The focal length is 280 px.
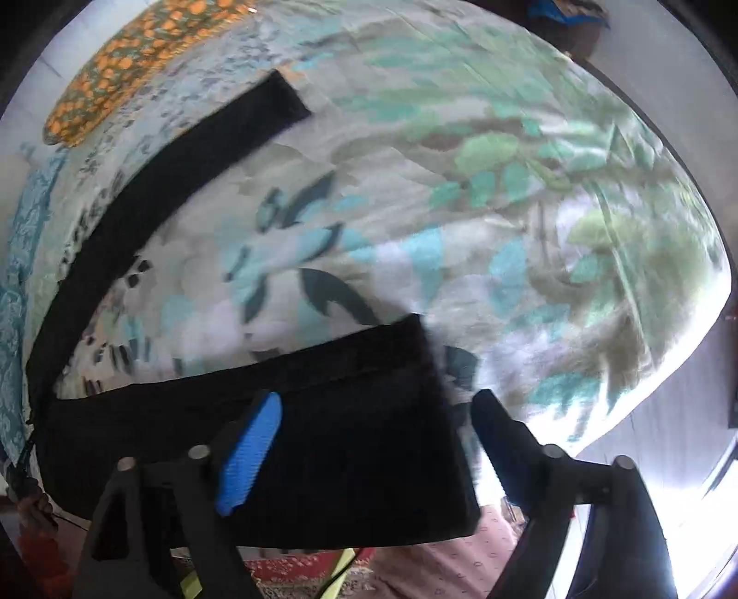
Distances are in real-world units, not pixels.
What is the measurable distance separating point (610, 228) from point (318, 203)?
20.4 cm

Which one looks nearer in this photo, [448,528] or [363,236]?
[448,528]

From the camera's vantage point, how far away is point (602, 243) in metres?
0.14

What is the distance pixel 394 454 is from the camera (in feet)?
0.43

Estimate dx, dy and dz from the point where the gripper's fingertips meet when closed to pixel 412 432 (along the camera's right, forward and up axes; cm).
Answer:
(1.8, 0.4, -2.1)

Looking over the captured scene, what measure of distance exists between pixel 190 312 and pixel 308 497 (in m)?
0.15

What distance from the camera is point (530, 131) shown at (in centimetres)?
16.2

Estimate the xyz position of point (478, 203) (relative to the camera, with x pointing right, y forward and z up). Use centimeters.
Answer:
(6.5, 15.8, 7.1)

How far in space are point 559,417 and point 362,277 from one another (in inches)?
5.42

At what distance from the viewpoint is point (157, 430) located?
0.519 feet

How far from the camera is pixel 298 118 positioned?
20.3 cm

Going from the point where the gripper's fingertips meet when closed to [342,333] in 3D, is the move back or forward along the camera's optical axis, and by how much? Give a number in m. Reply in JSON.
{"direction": "forward", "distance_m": 0.030}

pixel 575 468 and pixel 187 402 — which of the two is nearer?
pixel 575 468

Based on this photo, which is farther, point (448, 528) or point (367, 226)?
point (367, 226)

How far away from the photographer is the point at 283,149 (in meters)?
0.20

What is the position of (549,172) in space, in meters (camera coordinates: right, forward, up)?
(0.123, 0.153, 0.102)

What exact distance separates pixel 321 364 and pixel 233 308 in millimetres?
76

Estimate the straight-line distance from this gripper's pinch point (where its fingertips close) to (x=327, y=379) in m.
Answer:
0.03

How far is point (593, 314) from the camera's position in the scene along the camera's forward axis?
130mm

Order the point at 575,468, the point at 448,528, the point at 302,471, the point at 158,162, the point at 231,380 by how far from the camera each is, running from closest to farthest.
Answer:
the point at 575,468, the point at 448,528, the point at 302,471, the point at 231,380, the point at 158,162

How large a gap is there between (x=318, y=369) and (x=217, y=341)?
79mm

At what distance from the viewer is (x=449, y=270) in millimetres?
154

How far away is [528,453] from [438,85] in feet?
0.91

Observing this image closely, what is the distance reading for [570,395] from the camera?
12.4 cm

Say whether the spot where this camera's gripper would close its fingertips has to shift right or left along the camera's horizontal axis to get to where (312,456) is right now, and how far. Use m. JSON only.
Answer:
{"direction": "left", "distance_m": 0.034}

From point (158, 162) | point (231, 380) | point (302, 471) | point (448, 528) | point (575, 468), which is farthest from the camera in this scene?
point (158, 162)

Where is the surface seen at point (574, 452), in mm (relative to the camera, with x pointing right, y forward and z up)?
(115, 119, -77)
